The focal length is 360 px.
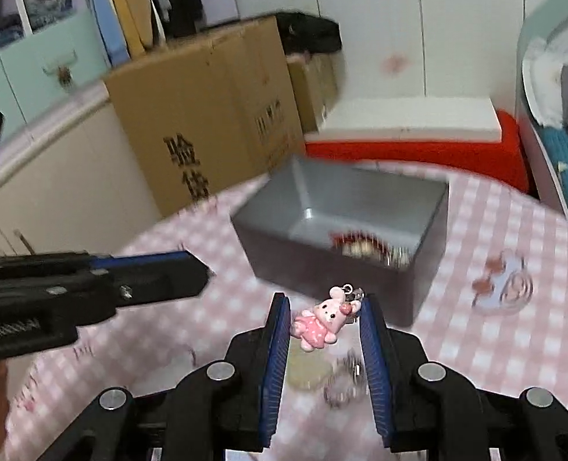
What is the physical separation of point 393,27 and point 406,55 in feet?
0.397

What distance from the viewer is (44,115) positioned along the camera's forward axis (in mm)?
849

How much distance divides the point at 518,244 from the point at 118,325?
14.28 inches

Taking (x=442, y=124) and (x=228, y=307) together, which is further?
(x=442, y=124)

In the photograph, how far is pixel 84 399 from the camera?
245mm

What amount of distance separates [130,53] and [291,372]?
1146mm

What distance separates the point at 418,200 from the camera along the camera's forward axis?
0.266 metres

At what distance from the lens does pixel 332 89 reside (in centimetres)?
132.6

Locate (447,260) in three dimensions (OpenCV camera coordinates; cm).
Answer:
(13.1, 2.5, 26.9)

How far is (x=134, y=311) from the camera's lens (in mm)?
312

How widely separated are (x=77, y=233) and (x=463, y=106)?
1.348 meters

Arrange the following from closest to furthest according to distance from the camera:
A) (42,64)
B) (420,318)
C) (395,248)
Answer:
(420,318)
(395,248)
(42,64)

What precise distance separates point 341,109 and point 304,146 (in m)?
0.280

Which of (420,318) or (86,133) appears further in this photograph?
(86,133)

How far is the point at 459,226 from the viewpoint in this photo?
292mm

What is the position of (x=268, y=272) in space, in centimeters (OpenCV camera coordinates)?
(-1.3, 3.3, 28.8)

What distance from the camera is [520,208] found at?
0.286m

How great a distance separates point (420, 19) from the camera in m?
1.078

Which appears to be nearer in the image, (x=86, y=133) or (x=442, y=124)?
(x=86, y=133)

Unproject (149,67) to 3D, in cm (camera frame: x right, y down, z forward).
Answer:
(-35.1, -40.5, 80.0)

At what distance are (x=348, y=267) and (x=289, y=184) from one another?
126mm

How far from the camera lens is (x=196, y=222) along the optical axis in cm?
39.6

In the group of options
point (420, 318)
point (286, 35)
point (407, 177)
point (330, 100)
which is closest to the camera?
point (420, 318)
